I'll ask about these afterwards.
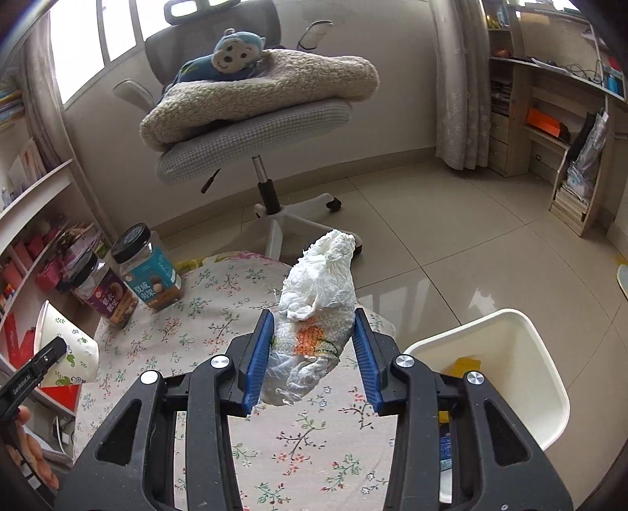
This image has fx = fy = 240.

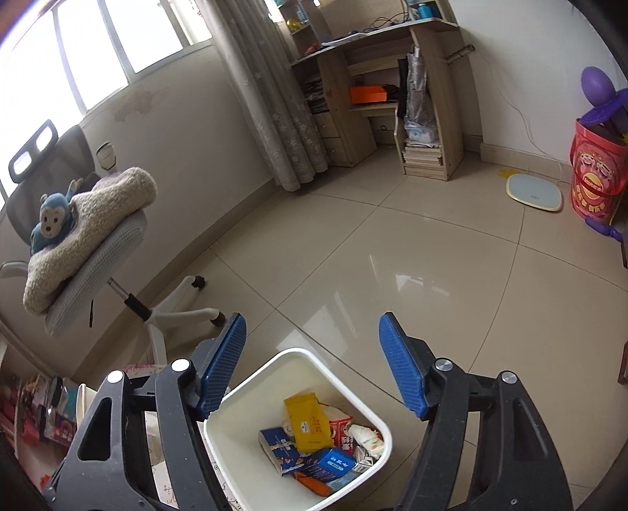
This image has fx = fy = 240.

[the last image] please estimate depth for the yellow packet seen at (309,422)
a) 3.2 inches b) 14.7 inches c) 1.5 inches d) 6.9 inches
b)
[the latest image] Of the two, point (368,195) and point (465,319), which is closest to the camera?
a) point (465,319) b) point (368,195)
a)
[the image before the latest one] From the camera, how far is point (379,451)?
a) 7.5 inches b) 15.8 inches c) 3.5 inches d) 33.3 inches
a)
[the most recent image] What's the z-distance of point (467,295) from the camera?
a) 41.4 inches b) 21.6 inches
b)
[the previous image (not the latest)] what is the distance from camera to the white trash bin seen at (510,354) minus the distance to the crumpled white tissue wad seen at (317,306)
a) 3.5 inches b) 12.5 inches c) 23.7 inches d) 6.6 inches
d)
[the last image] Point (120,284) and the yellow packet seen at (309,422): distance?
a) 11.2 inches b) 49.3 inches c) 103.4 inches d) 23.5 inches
b)
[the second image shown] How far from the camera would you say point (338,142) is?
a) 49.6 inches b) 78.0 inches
a)
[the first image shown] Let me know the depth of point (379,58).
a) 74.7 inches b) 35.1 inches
b)
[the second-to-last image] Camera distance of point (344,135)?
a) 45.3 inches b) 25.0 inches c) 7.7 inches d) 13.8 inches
a)
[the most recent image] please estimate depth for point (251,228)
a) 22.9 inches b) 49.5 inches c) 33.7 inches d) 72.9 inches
b)
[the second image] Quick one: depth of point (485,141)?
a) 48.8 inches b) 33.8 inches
b)
